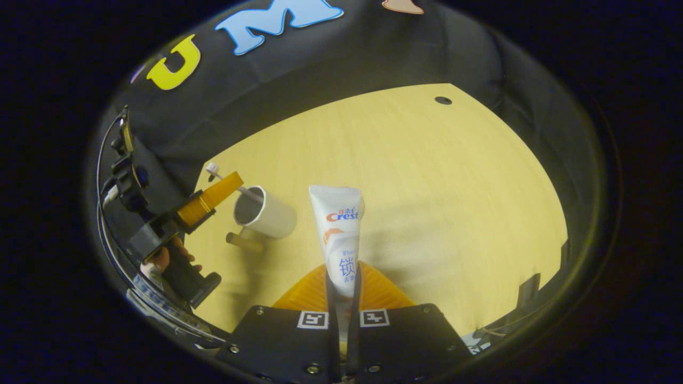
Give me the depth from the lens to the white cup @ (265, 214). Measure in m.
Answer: 0.236 m
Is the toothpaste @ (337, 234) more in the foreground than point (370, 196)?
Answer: yes
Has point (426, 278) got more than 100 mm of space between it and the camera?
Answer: yes
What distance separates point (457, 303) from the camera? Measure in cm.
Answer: 17.4 cm
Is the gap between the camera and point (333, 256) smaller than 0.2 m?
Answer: yes
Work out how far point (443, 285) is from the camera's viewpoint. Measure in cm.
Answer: 19.6 cm
